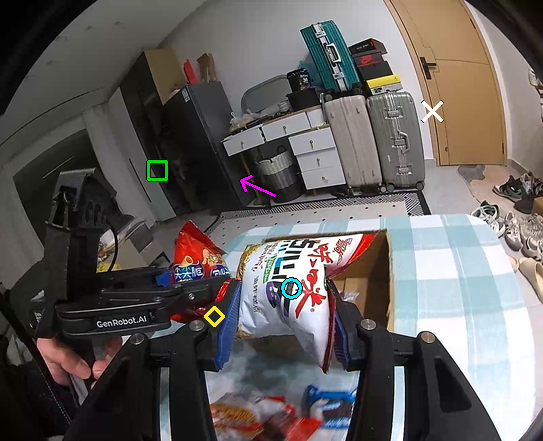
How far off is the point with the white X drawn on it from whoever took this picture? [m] 1.27m from the camera.
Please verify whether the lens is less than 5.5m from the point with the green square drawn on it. Yep.
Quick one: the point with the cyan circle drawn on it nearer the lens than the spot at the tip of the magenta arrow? Yep.
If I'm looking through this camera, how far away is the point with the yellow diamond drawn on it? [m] It's roughly 0.08m from the lens.
